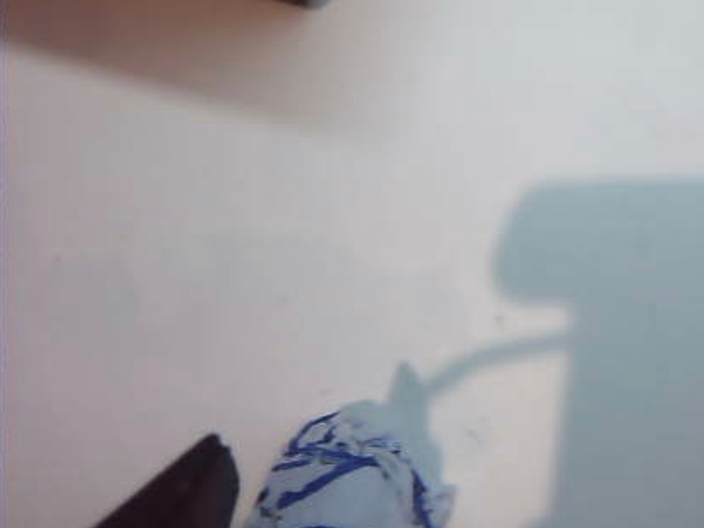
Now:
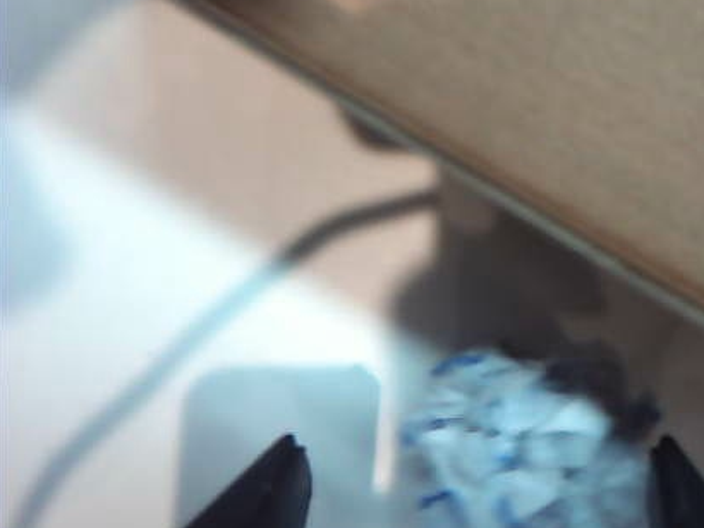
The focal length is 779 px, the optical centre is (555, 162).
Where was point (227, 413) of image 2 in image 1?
out of view
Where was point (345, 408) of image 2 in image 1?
out of view
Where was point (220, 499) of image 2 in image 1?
on the gripper
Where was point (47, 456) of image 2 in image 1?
out of view
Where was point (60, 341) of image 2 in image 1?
out of view
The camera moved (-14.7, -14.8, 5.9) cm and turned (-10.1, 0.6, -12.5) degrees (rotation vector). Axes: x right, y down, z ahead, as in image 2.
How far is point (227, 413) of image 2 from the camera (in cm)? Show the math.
In image 1: out of view, so can't triangulate
Depth ≈ 12.7 cm
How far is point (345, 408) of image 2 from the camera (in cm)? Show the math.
In image 1: out of view, so can't triangulate
Depth ≈ 12.7 cm
